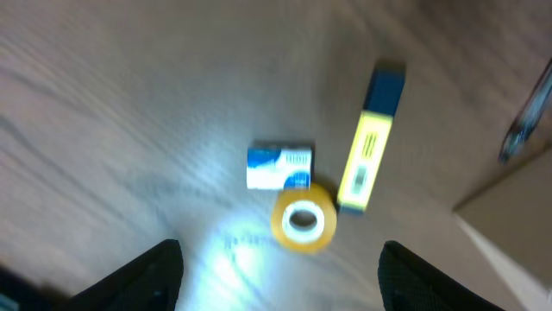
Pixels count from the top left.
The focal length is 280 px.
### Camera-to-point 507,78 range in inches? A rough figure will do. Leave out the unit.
8

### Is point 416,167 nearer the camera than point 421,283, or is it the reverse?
point 421,283

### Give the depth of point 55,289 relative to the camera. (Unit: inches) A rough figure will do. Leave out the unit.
11

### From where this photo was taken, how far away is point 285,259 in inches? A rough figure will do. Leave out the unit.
10

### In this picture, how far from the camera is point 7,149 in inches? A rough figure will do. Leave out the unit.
10

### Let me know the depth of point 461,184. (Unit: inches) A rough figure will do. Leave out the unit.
9

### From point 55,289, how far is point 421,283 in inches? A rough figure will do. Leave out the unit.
14

